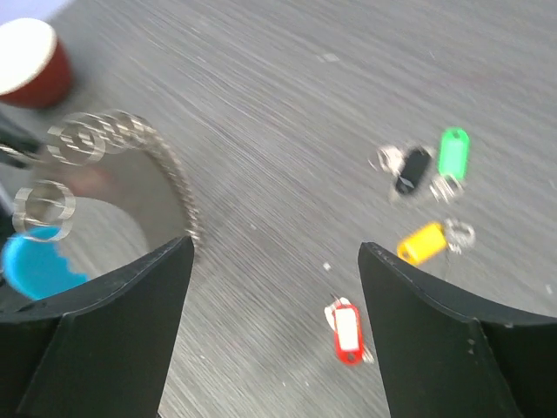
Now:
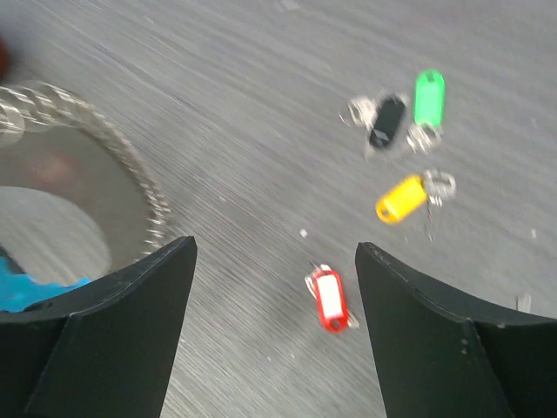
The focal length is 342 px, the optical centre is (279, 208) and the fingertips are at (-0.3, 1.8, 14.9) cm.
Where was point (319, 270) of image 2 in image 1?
[339, 302]
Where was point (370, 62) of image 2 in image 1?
[400, 114]
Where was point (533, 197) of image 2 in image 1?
[548, 253]
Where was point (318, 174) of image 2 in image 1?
[345, 213]
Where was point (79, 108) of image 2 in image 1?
[145, 133]
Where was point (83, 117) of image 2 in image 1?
[147, 140]
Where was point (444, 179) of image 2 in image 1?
[464, 229]
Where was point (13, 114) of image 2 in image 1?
[97, 139]
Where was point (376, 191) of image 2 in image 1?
[398, 233]
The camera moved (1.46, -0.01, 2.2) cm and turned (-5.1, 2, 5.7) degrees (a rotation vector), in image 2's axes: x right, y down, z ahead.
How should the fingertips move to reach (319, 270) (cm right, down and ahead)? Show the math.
Same point in image 1: (339, 302)
Lens distortion: small
Without the rotation = (339, 302) rotated by (5.1, -2, -5.7) degrees = (333, 264)
Parallax in x = 333 − 319 = 14 px
Pixels from centre = 333 − 279 = 54 px
Depth = (focal length × move right − pixels from centre × move ahead) / parallax = (342 × 1.46 − 54 × 2.2) / 14 = (499.32 − 118.8) / 14 = 380.52 / 14 = 27.2 cm
Right of the camera = (x − centre x) × depth / focal length = (319 − 279) × 27.2 / 342 = 3.2 cm
Down from the camera = (y − centre y) × depth / focal length = (270 − 208) × 27.2 / 342 = 4.9 cm
Offset = (right, down, depth) − fingertips = (3.2, 4.9, 27.2) − (-0.3, 1.8, 14.9) = (3.5, 3.1, 12.3) cm
Between the fingers? no
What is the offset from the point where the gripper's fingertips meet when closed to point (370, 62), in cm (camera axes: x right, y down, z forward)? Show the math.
Same point in image 1: (400, 114)
Lens distortion: small
Without the rotation = (400, 114) rotated by (5.1, -2, -5.7) degrees = (379, 70)
Parallax in x = 379 − 370 = 9 px, too small to triangulate
Depth by eye ≈ 31.1 cm
Right of the camera = (x − centre x) × depth / focal length = (370 − 279) × 31.1 / 342 = 8.3 cm
Down from the camera = (y − centre y) × depth / focal length = (62 − 208) × 31.1 / 342 = -13.3 cm
Offset = (right, down, depth) − fingertips = (8.3, -13.3, 31.1) − (-0.3, 1.8, 14.9) = (8.6, -15.1, 16.2) cm
Between the fingers? no
